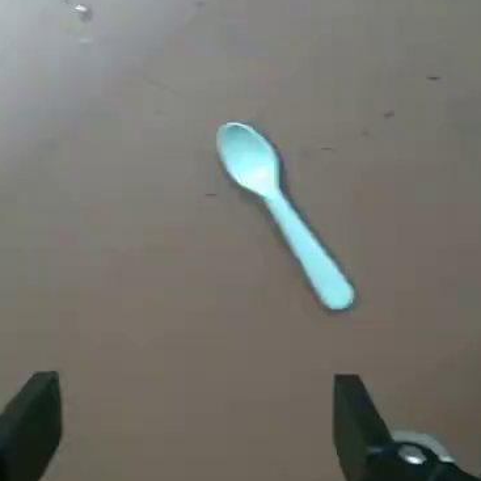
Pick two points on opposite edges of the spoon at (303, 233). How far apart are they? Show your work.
True size ≈ 15.7 cm
Opposite edges: (224, 124), (353, 301)
Size in pixels = √((353 − 224)² + (301 − 124)²) = 219 px
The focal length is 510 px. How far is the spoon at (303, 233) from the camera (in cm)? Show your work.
Distance = focal length × true size ÷ size in pixels = 510 × 15.7 ÷ 219 = 36.6 cm
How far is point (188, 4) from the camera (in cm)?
34.1
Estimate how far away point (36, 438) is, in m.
0.123
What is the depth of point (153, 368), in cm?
40.4
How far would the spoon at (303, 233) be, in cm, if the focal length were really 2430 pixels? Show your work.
Distance = focal length × true size ÷ size in pixels = 2430 × 15.7 ÷ 219 = 174.2 cm
